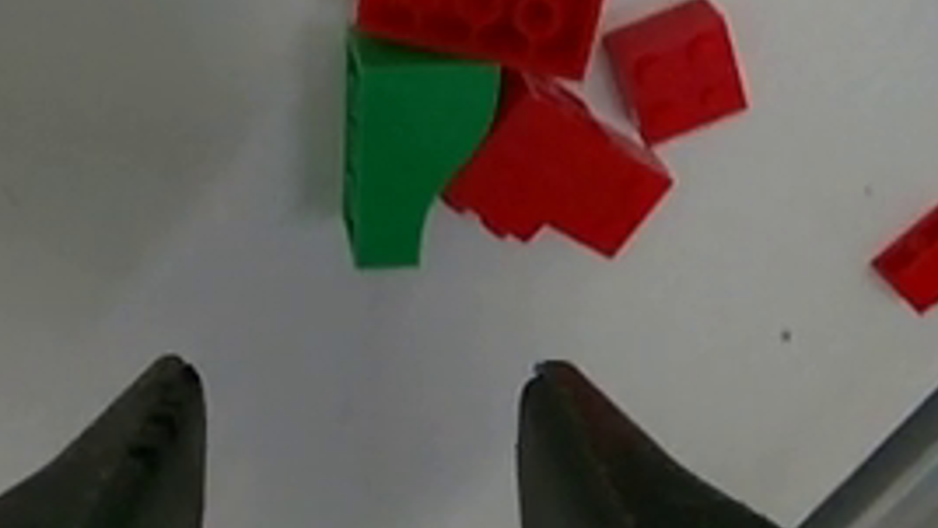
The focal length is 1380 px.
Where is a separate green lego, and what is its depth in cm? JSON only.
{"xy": [418, 110], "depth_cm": 18.5}
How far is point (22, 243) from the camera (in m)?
0.202
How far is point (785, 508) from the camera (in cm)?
24.9
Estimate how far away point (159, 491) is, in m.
0.110
